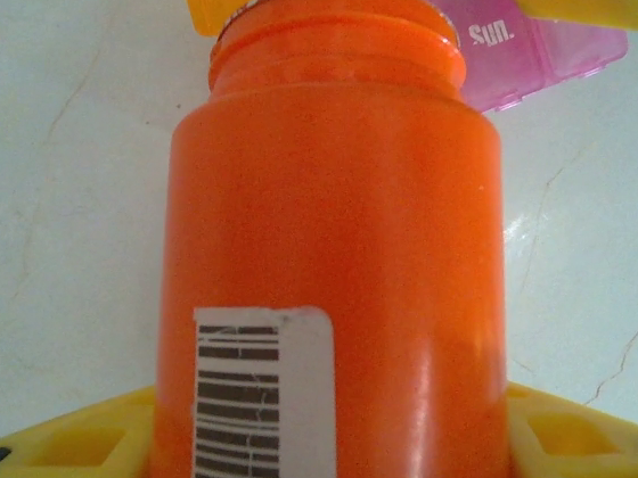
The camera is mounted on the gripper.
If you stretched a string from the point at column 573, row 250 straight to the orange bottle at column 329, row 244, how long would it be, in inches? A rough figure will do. 5 in
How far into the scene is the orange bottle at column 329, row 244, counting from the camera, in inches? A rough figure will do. 2 in
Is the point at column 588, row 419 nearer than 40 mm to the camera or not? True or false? false
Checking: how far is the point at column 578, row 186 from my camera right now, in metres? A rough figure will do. 0.15 m
